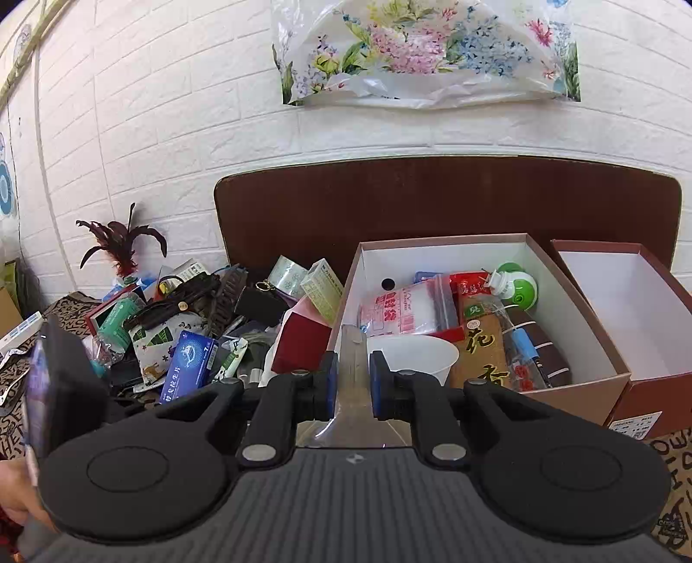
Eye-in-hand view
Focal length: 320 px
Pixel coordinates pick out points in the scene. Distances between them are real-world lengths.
**Please estimate how far the point at (322, 63) lies from the point at (215, 415). Round it.**
about 0.44 m

**Please estimate how far the point at (163, 101) lies from the point at (394, 270). Round it.**
about 0.54 m

**Please estimate how far the point at (448, 416) lies from the point at (557, 128). Round it.**
about 0.52 m

**i need the depth for the point at (163, 101)
Round it.**
about 0.47 m

**The point at (557, 128) is how far from the camera? Round it.**
about 0.40 m

**Relative to the camera, is the point at (215, 415) nearer than the point at (394, 270)?**
yes

